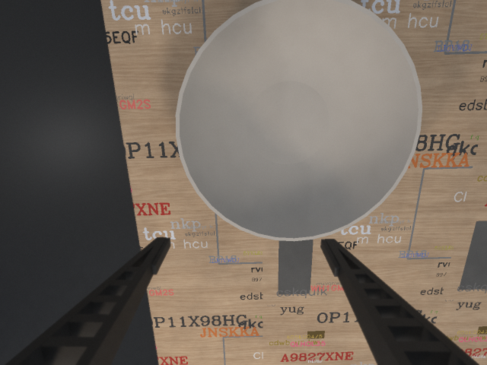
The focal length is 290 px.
the bowl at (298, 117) position wrt fingertips (centimetres; use signs: + is right and up and forward):
[+4.9, +4.7, +15.2]
Cam view up-or-down from the gripper axis for the point at (471, 39):
up
hand lateral shift for the point at (330, 26) (centimetres; positive means right):
+6.5
L/R of the point at (159, 87) w.r.t. gripper:
left
the point at (471, 39) lateral offset relative to the gripper (centimetres; positive means right):
+19.8
the point at (330, 26) forward separation from the jaw tips along the tool axis (centimetres):
12.3
the point at (471, 39) approach depth from fingertips (centimetres):
15.8
